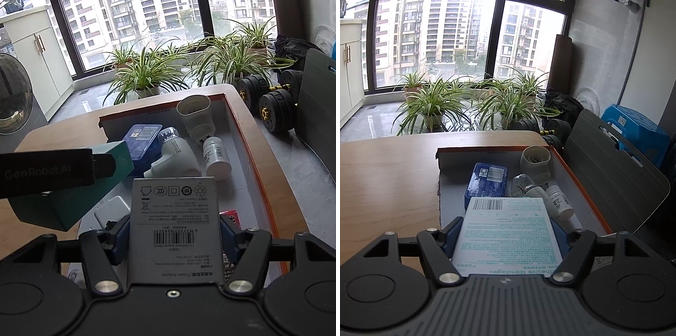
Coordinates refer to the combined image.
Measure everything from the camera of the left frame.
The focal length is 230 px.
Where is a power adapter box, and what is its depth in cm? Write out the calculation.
Location: (175, 220)
Opposite edges: (130, 230), (220, 230)
Apparent size = 220 - 130 = 90 px
Physical size ≈ 4.8 cm
Depth = focal length × physical size / apparent size = 230 × 4.8 / 90 = 12.3 cm
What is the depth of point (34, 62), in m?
1.299
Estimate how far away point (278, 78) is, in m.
1.157
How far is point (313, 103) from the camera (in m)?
0.711
